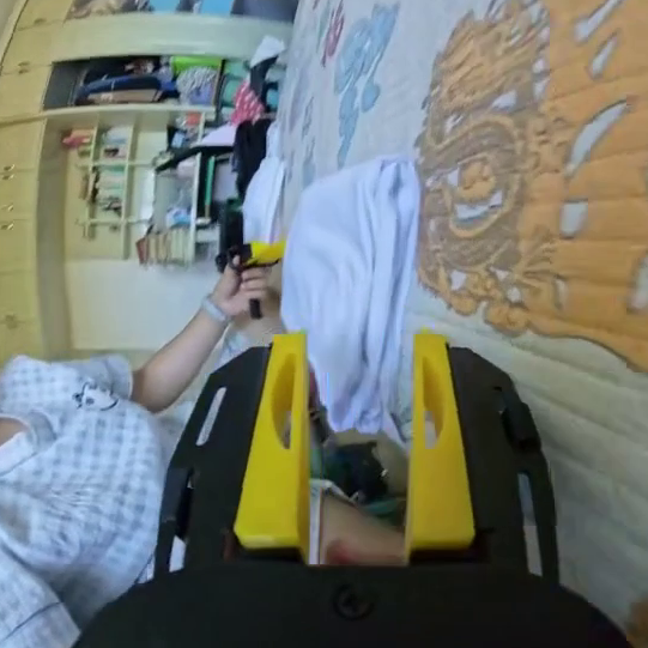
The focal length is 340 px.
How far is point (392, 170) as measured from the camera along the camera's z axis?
18.0cm

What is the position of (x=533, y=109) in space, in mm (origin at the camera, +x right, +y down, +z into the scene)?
(79, -85, 100)

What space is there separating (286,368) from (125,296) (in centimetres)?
352.7

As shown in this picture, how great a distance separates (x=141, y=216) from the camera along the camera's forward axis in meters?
2.801

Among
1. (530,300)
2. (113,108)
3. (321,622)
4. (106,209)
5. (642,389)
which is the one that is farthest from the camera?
(106,209)

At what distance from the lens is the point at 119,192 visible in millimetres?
2622

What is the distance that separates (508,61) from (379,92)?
5.86 inches

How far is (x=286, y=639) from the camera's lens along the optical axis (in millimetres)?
37

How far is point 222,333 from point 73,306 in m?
3.296

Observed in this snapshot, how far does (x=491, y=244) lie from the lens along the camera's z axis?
0.418 feet

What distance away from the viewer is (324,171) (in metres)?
0.377

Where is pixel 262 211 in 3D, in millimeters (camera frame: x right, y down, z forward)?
(-139, -251, 729)

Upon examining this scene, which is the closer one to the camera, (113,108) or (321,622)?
(321,622)

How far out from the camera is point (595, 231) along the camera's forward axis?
8.1 cm

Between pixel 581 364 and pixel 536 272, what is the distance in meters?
0.037

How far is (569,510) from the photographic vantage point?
80 mm

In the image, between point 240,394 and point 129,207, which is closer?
point 240,394

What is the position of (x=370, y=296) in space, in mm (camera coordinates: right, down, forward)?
(29, -17, 205)

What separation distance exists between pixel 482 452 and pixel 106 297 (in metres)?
3.667

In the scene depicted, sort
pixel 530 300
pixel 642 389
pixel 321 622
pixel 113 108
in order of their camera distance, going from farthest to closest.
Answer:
pixel 113 108, pixel 530 300, pixel 642 389, pixel 321 622

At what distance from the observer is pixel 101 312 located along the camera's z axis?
3013 mm

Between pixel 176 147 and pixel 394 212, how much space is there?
10.037 feet

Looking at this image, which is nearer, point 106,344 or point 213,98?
point 213,98
